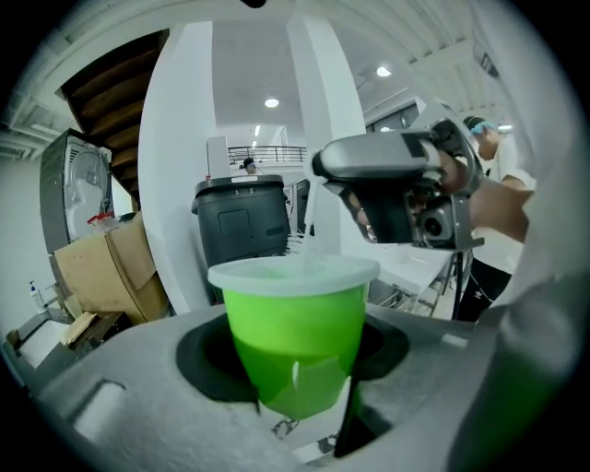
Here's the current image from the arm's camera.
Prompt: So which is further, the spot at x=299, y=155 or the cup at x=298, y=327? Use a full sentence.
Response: In terms of distance to the camera, between the spot at x=299, y=155 and the cup at x=298, y=327 the larger belongs to the spot at x=299, y=155.

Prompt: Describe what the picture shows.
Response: A fisheye view from a gripper shows a bright green container held between its jaws in a white-walled room, with another handheld device, a dark bin, cardboard boxes and people beyond it.

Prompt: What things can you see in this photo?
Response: There is a green cup with a pale rim, a large dark bin, cardboard boxes, a washing machine or dryer, a handheld gripper device, a staircase and people.

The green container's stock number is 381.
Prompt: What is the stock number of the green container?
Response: The green container's stock number is 381.

